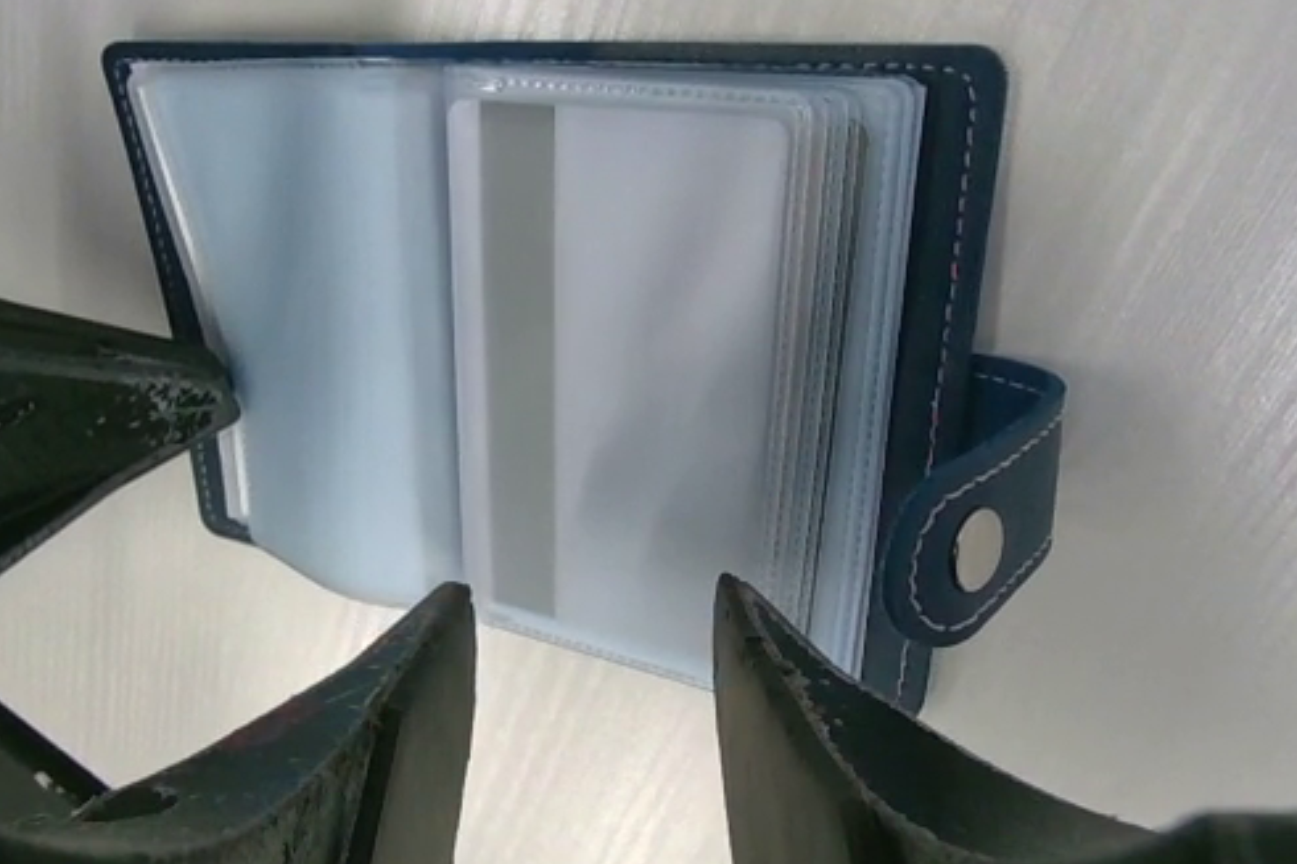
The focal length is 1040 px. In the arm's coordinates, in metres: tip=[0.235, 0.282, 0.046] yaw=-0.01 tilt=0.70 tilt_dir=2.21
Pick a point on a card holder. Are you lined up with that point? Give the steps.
Card holder: at (582, 323)
Going straight down, the gripper lands at: (663, 544)
Gap right in the picture ≈ -0.014 m
Gap up in the picture ≈ 0.036 m
Picture right, in the arm's axes = (cos(yaw), sin(yaw)) = (cos(-0.01), sin(-0.01)) = (1.000, -0.010)
Picture up, in the arm's axes = (-sin(yaw), cos(yaw)) = (0.010, 1.000)
Move = gap right × picture right + gap up × picture up = -0.014 × (1.000, -0.010) + 0.036 × (0.010, 1.000) = (-0.014, 0.036) m
Goal = tip + move = (0.235, 0.282) + (-0.014, 0.036) = (0.221, 0.318) m
Distance to move = √((-0.014)² + 0.036²) = 0.039 m
Lined up (within 0.02 m)? 0.039 ≥ 0.02, so no
